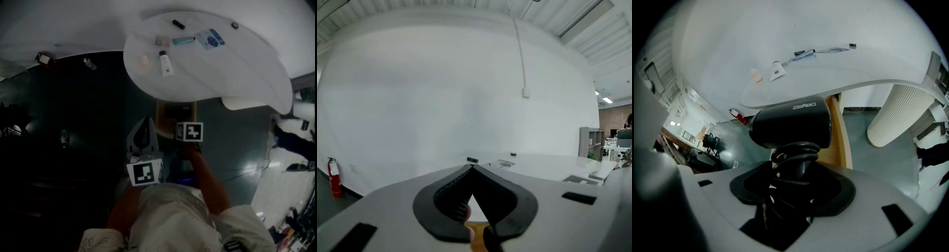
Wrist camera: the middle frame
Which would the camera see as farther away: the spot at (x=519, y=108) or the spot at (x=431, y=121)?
spot at (x=519, y=108)
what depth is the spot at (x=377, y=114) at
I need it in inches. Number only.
27.0
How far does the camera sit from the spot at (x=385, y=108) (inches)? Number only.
27.6
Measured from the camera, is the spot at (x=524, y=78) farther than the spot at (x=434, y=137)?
yes
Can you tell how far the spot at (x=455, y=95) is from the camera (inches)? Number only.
31.5
